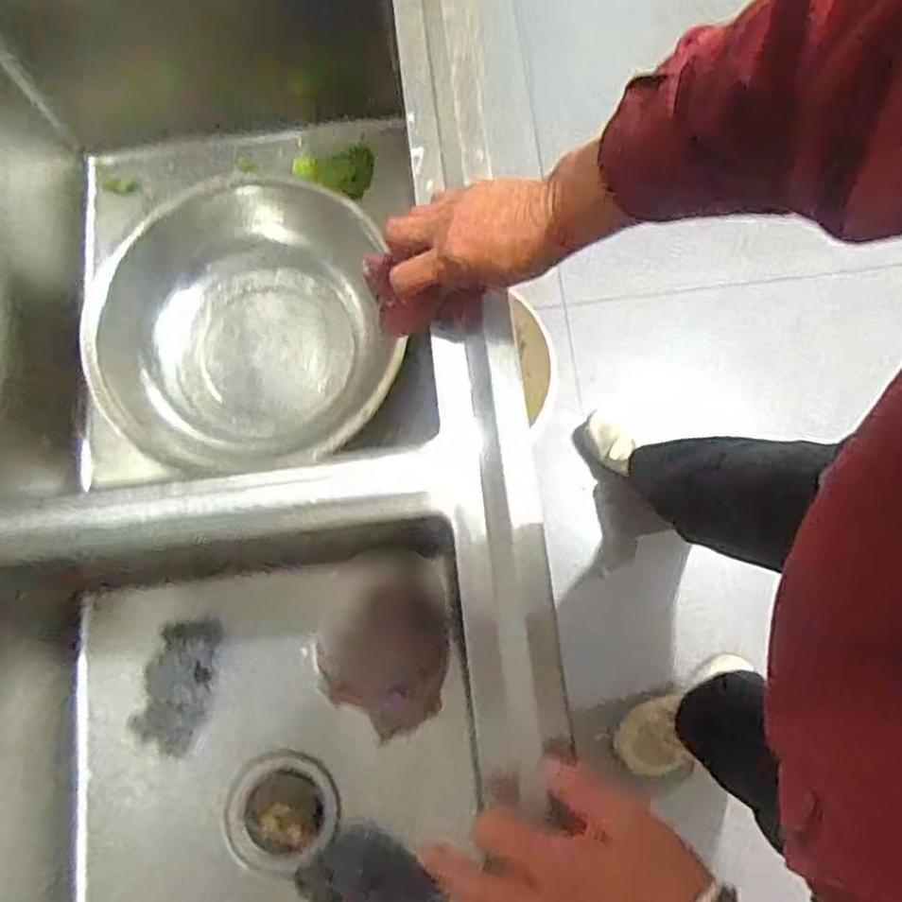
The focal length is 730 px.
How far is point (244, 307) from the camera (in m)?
0.747
